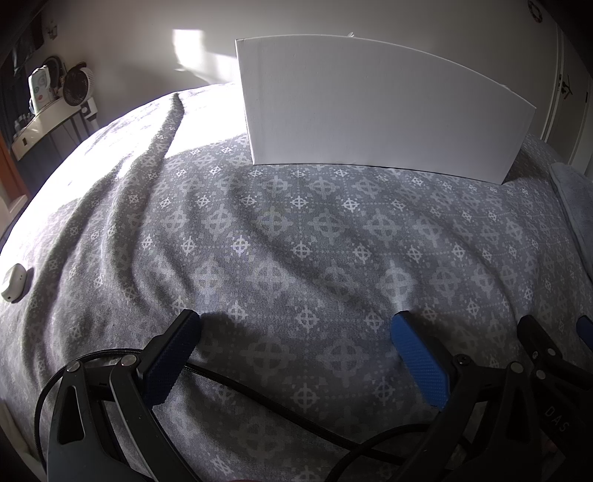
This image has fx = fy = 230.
The point at [446, 316] and the point at [353, 165] differ in depth, and the closer of them is the point at [446, 316].
The distance separating the point at [239, 430] and the point at [446, 316] is roughly 0.128 m.
Looking through the camera, the point at [355, 158] is about 0.193 m away.
